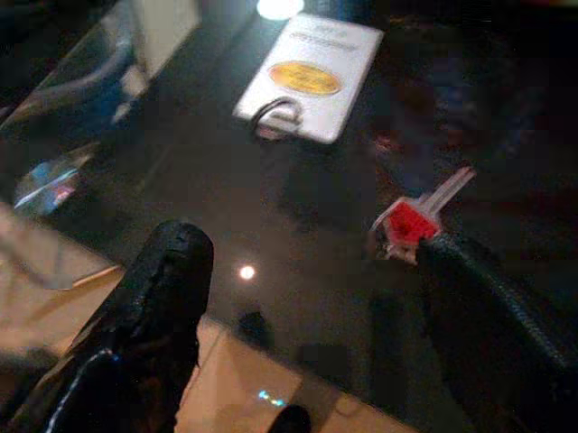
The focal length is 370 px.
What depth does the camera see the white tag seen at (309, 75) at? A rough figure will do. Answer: about 175 mm
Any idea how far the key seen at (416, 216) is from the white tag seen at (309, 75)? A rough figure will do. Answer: about 87 mm
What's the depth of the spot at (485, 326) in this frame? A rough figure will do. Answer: about 70 mm
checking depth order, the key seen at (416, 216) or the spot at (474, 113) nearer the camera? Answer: the key seen at (416, 216)
